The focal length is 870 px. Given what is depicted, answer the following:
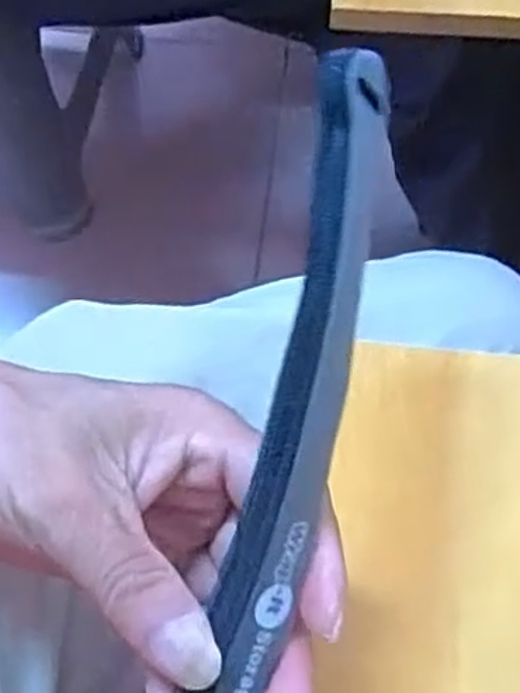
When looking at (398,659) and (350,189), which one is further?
(398,659)

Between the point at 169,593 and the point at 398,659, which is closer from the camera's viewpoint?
the point at 169,593

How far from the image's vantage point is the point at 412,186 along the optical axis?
76.9 cm

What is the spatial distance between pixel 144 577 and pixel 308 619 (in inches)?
1.86

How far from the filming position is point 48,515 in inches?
9.35

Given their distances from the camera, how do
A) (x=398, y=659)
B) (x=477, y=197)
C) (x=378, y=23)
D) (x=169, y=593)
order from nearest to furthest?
(x=169, y=593) → (x=398, y=659) → (x=378, y=23) → (x=477, y=197)

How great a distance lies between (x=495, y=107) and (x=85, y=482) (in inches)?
22.86

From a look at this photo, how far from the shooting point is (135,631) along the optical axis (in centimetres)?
23.3

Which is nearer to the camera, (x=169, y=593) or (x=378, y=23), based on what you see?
(x=169, y=593)

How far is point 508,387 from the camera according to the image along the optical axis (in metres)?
0.341

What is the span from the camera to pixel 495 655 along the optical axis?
0.304 metres

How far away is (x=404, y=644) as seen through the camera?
30.4 cm

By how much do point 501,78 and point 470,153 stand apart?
0.079 m

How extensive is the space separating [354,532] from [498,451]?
0.066 m

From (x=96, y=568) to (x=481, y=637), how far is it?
0.149 metres

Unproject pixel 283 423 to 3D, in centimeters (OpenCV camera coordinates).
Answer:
(0.7, 2.1, 24.0)

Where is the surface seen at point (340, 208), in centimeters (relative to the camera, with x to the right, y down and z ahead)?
(2.3, -3.8, 24.2)

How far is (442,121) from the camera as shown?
2.352ft

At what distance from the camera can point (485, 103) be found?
2.328ft

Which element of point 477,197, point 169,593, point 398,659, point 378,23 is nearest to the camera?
point 169,593

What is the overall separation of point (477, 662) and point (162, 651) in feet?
0.425

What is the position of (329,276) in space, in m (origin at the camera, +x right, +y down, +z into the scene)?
(0.019, -0.019, 0.242)

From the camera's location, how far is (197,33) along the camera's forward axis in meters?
1.022
